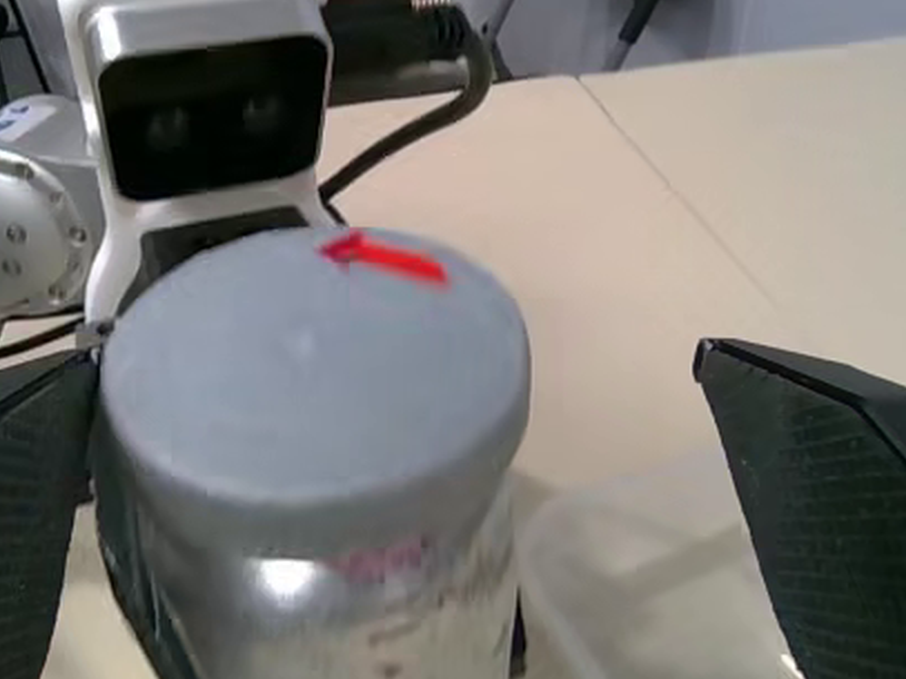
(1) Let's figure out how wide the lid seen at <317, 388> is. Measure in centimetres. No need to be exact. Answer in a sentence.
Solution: Width-wise, the lid seen at <317, 388> comes in at 4 centimetres.
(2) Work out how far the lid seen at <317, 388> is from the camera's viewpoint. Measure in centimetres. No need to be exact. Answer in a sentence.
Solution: From where the picture was taken, the lid seen at <317, 388> is about 9 centimetres away.
